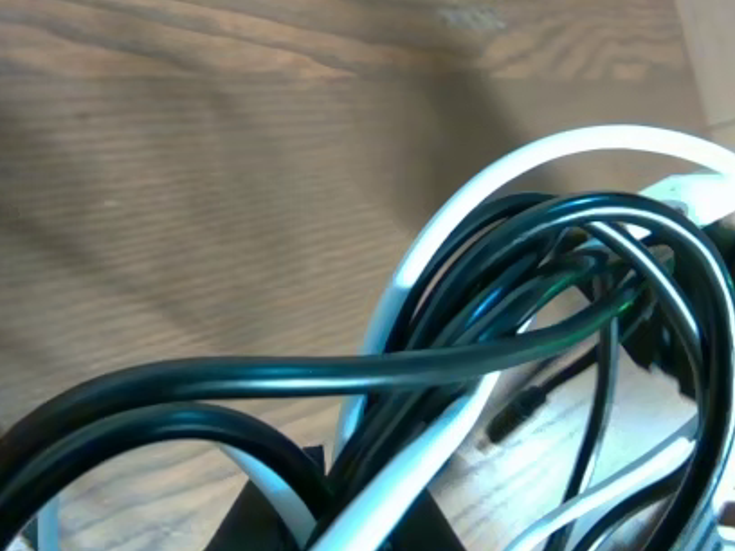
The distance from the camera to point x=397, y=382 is 7.8 cm.
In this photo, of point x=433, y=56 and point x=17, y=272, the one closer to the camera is point x=17, y=272.
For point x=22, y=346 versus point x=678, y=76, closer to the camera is point x=22, y=346.
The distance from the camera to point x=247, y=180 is 27.6 cm.
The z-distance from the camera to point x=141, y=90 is 24.4 cm.
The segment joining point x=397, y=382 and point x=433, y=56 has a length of 35.6 cm.
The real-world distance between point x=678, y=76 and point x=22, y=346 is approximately 79.6 cm.
